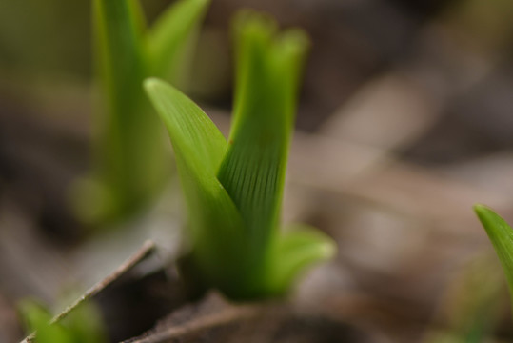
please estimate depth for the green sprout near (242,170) Approx. 19.6 centimetres.
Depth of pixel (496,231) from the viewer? Approx. 19.0 centimetres.
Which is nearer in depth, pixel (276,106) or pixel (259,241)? Pixel (276,106).
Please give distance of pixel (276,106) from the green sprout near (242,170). Approx. 1.8 centimetres.
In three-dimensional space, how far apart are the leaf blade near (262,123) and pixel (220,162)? Approx. 1.8 centimetres.
